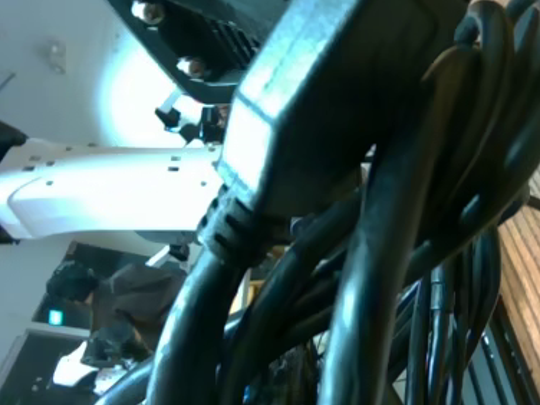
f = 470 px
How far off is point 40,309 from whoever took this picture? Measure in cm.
~425.2 cm

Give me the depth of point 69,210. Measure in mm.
~359 mm

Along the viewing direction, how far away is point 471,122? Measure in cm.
~7.1 cm

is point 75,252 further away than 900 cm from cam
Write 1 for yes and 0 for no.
0

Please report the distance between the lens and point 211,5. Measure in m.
~0.099 m

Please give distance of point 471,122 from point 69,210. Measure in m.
~0.337 m

